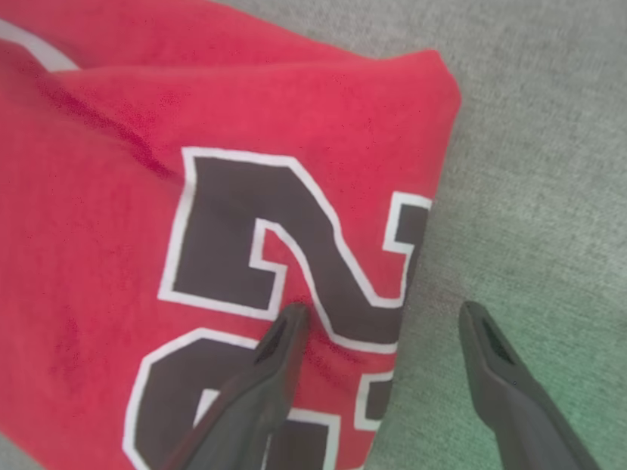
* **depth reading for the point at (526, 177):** 10.2 cm.
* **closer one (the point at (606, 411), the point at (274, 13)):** The point at (606, 411).
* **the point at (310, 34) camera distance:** 12.7 cm.
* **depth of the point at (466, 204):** 10.7 cm.
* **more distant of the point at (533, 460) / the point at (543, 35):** The point at (543, 35).
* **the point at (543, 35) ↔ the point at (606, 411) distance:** 11.3 cm.
